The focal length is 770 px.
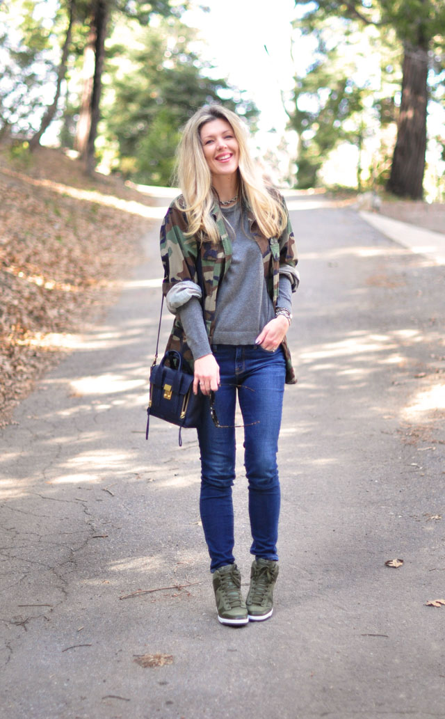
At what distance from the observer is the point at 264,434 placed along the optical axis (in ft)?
10.8

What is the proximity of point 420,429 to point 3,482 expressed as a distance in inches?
121

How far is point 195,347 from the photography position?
10.5 ft

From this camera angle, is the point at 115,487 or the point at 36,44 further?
the point at 36,44

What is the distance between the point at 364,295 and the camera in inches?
422

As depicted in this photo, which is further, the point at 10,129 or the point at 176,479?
the point at 10,129

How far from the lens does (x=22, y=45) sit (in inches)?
568

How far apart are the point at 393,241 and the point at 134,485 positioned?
10878mm

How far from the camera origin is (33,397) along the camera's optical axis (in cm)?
710

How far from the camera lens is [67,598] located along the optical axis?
11.8 feet

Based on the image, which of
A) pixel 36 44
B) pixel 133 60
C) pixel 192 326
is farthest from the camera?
pixel 133 60

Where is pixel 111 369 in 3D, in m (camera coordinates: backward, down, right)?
(-7.98, 0.10, -1.15)

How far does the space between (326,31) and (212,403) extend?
29378mm

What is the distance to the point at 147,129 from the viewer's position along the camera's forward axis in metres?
37.7

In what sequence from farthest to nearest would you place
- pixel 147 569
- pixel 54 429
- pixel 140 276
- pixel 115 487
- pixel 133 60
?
1. pixel 133 60
2. pixel 140 276
3. pixel 54 429
4. pixel 115 487
5. pixel 147 569

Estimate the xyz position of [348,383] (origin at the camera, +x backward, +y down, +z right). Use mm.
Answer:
(-7191, 228, 1180)

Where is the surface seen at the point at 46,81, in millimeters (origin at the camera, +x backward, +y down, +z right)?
(-15688, -5659, -3595)

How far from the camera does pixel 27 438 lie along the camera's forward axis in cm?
603

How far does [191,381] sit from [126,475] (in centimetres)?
214

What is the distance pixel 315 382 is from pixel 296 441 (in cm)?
160

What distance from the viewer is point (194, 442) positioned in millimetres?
5969

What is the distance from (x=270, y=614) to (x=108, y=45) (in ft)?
107

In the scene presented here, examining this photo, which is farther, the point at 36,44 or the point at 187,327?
the point at 36,44
